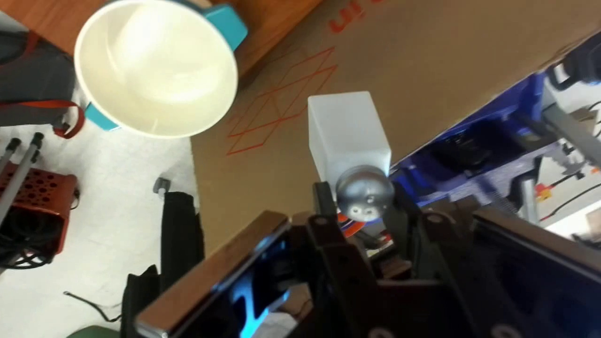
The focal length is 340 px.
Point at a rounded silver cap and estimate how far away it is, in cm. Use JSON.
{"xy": [363, 192], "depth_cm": 14.8}
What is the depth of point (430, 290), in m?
0.093
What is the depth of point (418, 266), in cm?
11.5
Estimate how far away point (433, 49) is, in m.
0.265
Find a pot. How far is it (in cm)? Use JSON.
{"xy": [159, 70], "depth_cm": 33.7}
